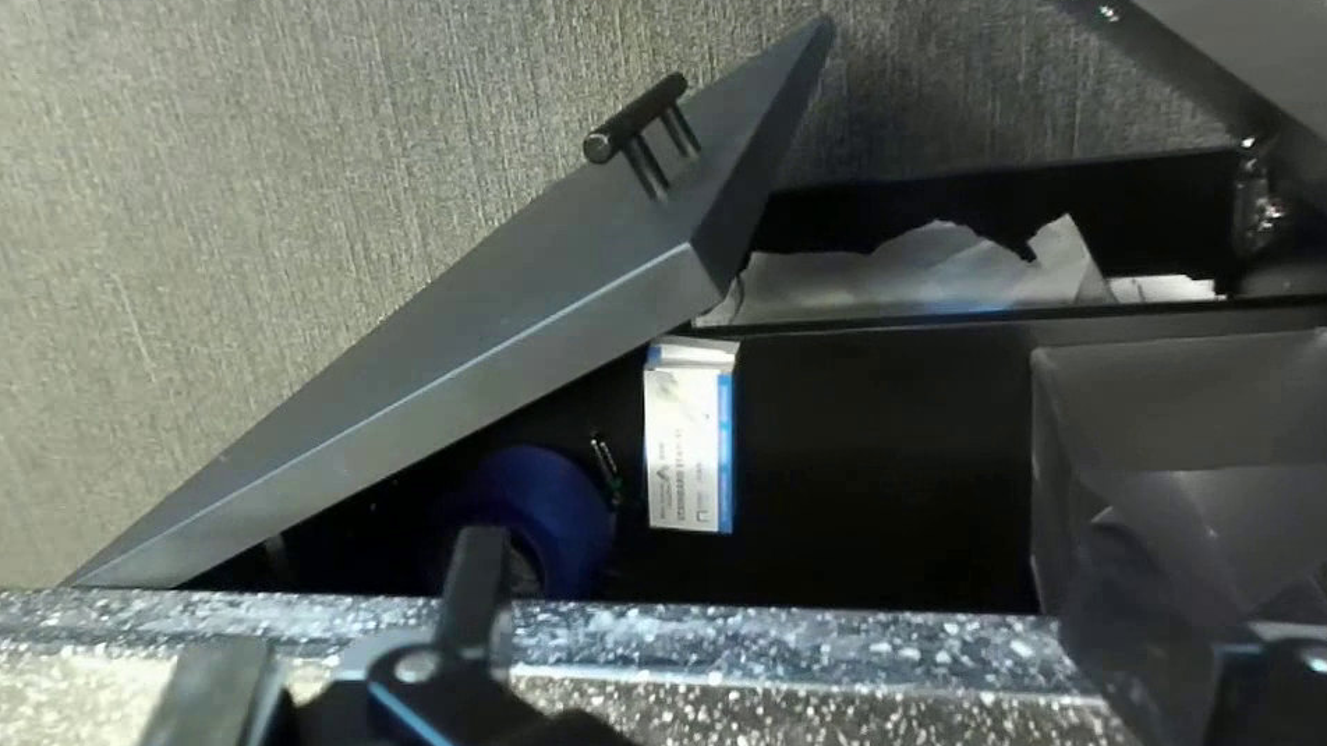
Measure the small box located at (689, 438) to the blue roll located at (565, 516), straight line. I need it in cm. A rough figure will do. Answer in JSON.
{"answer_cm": 10}

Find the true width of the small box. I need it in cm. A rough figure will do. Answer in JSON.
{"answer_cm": 6}

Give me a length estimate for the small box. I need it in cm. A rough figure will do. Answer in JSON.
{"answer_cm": 13}

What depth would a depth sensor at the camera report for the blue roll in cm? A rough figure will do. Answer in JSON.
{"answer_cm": 66}

